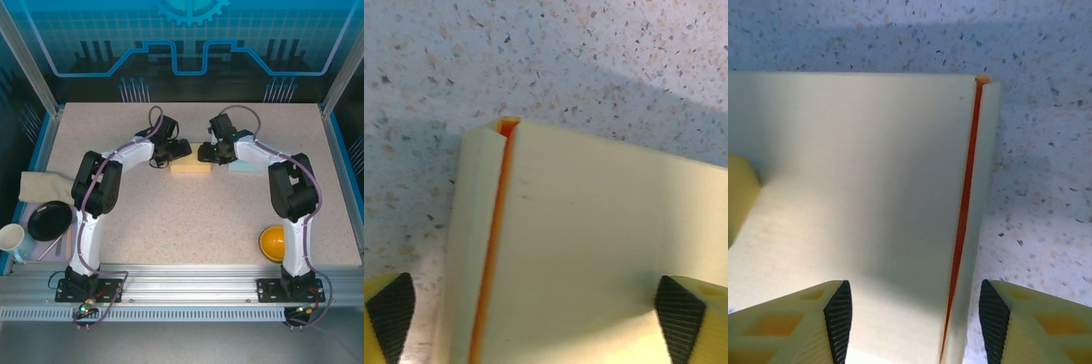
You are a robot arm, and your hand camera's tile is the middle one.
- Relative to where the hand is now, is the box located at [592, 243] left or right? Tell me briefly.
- The box located at [592, 243] lies to the gripper's right.
